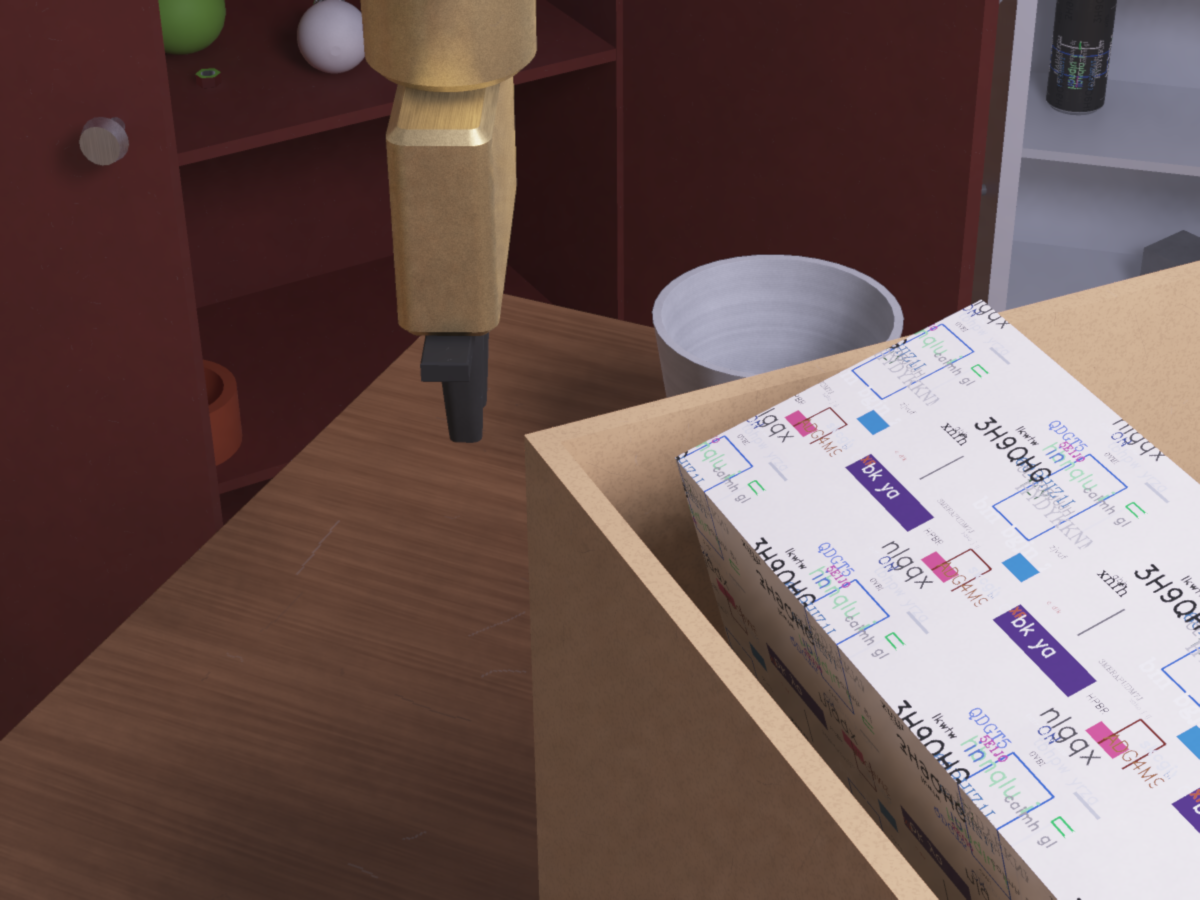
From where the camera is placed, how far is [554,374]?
2.980ft

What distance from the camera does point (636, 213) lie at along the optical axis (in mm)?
1789

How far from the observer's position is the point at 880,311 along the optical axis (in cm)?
79.4

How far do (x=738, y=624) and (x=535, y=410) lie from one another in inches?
17.11

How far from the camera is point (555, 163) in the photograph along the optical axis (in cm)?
187.5

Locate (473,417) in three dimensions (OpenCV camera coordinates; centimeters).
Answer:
(-3.6, -0.9, 64.6)

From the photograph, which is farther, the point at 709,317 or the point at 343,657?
the point at 709,317

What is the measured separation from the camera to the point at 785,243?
1662 mm

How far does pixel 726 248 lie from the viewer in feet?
5.635

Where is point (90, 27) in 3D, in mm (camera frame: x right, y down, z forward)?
(-287, -238, 1273)

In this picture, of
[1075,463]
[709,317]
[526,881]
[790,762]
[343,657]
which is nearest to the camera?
[790,762]

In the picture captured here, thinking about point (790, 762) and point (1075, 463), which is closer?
point (790, 762)

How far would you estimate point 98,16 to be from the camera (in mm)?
1269

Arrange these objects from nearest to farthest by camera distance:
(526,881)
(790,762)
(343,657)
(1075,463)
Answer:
(790,762) → (1075,463) → (526,881) → (343,657)

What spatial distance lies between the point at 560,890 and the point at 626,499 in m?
0.102

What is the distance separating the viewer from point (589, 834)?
49.3 cm

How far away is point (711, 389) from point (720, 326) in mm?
339

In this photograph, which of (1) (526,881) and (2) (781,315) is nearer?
(1) (526,881)

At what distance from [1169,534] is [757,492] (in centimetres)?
7.7

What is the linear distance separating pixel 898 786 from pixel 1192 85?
6.018ft

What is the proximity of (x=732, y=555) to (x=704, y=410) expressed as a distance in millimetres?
53

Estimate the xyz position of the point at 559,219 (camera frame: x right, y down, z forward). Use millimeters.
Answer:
(-34, -193, 1898)

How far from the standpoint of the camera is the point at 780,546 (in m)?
0.415
